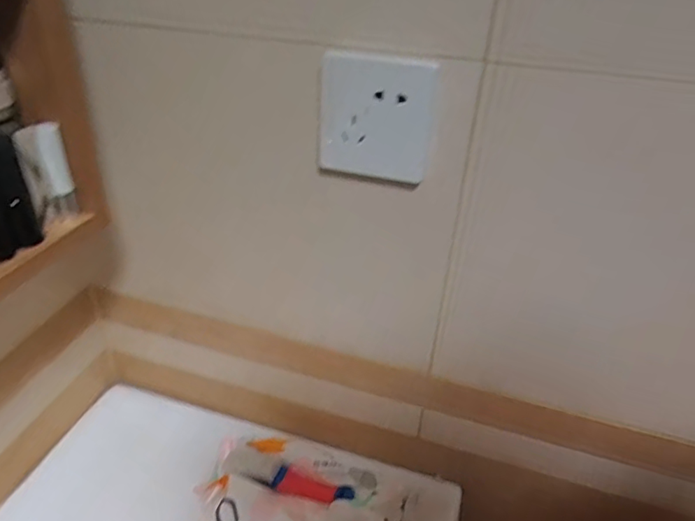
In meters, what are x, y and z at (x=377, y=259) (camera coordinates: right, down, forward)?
(0.027, -0.001, 0.482)

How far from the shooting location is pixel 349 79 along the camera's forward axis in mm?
390

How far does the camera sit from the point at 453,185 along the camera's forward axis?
1.380 feet

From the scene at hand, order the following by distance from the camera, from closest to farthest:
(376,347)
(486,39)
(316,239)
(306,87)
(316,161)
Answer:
(486,39) < (306,87) < (316,161) < (316,239) < (376,347)

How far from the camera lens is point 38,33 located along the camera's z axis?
1.212 ft

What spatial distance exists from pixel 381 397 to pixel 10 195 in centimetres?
39.0

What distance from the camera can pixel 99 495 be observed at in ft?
2.042

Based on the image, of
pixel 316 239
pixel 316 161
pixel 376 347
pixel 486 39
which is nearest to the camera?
pixel 486 39

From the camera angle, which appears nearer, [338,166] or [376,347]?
[338,166]

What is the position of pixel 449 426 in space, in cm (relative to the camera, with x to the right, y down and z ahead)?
(10.8, 17.5, 56.4)

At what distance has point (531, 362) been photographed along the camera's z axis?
20.02 inches

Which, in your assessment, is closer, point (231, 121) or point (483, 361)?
point (231, 121)

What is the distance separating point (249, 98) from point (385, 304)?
0.222 metres

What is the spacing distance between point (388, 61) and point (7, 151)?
0.279m

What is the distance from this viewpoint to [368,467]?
62.2cm

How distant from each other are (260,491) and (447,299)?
0.282 metres

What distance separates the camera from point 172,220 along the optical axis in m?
0.498

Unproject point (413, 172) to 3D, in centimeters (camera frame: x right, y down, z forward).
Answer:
(5.1, -6.9, 41.8)

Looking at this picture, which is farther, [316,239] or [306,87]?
[316,239]

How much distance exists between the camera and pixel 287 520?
53.9 cm

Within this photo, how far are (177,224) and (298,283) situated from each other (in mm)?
126

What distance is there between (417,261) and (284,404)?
0.265 metres

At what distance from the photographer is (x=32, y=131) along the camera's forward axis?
1.271 ft
